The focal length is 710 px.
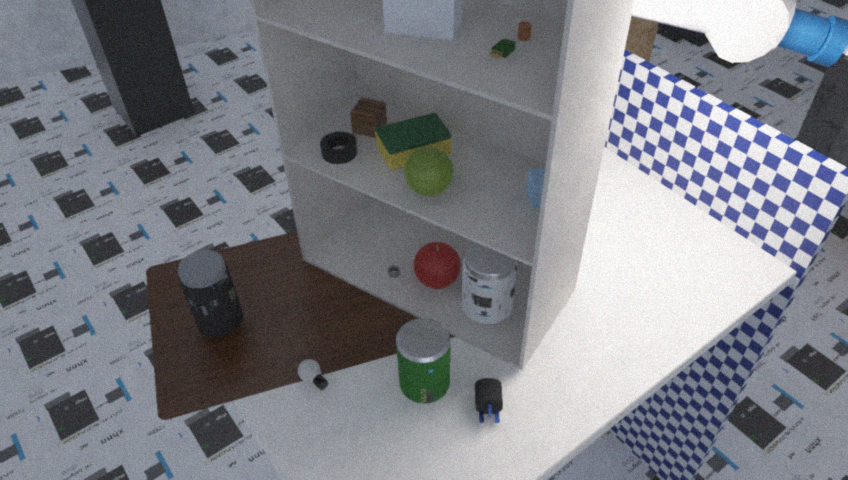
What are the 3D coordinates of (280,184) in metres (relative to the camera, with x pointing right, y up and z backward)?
(-0.533, 0.206, -2.635)

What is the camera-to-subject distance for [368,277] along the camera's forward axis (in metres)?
1.18

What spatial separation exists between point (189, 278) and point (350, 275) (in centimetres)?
27.1

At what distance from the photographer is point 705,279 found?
1170 mm

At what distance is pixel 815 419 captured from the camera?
6.281 feet

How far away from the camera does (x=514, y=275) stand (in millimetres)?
1047

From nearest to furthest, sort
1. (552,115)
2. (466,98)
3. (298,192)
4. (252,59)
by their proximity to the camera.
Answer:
(552,115) → (466,98) → (298,192) → (252,59)

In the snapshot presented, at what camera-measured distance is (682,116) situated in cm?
122.5

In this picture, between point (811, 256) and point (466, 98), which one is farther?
point (811, 256)

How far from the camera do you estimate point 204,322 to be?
1.07 m

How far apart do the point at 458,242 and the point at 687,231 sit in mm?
404

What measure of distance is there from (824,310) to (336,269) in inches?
66.75

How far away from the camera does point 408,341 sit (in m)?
0.96

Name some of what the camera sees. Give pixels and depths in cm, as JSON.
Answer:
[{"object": "cube", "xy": [368, 116], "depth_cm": 105.0}, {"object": "plug", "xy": [503, 48], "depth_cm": 80.6}]

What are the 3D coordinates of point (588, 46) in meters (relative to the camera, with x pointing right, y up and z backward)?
(0.168, 0.197, -0.723)

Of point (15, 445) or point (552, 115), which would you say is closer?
point (552, 115)

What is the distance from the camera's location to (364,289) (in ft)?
3.81

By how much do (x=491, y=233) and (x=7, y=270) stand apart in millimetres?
2053
